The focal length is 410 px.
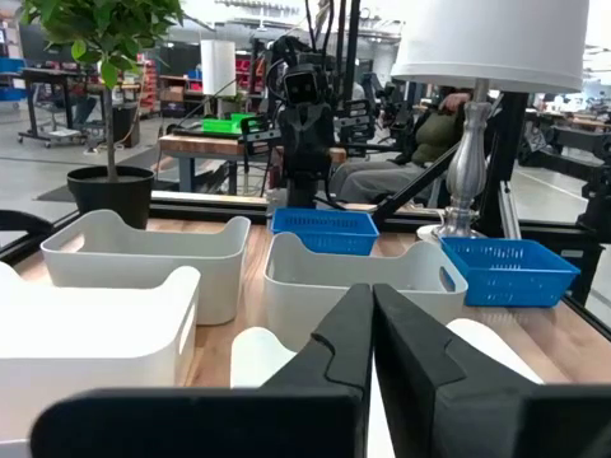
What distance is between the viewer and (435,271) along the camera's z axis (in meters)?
0.501

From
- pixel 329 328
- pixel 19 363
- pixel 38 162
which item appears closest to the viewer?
pixel 329 328

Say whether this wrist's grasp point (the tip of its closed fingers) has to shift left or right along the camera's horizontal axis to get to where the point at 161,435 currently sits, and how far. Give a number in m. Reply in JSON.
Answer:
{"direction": "left", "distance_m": 0.031}

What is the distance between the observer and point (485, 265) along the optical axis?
0.594 metres

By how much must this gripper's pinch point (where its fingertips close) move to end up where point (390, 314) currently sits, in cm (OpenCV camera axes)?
(-0.2, -0.2, -2.4)

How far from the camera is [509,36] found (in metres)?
0.457

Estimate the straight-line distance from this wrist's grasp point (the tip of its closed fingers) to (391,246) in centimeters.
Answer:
61.2

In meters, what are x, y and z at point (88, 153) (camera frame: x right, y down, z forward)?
(-2.590, -0.907, 5.147)

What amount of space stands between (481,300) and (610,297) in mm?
2399

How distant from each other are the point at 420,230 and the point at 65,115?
5.661 meters

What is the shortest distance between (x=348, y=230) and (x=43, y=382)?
46.9cm

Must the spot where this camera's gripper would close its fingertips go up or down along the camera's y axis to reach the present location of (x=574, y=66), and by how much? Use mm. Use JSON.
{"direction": "up", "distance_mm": 214}

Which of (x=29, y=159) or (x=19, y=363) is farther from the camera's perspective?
(x=29, y=159)

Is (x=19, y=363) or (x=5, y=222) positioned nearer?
(x=19, y=363)

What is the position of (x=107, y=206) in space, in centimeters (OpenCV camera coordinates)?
(-28.2, -3.2, 61.3)

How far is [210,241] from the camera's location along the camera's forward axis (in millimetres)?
547

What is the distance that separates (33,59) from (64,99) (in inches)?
19.21

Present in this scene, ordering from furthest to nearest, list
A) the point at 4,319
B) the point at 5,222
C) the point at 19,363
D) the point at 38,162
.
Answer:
1. the point at 38,162
2. the point at 5,222
3. the point at 4,319
4. the point at 19,363

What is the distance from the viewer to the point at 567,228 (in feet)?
2.619

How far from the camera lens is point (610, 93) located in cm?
381.6

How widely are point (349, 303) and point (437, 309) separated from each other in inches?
13.63

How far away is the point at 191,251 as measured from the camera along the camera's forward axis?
55.3cm

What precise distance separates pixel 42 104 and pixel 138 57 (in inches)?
218.07

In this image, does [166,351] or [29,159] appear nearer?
[166,351]

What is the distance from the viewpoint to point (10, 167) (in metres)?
4.418

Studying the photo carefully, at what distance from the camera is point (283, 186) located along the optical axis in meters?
0.814

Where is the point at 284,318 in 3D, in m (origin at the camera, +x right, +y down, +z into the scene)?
(-0.020, 0.090, 0.414)
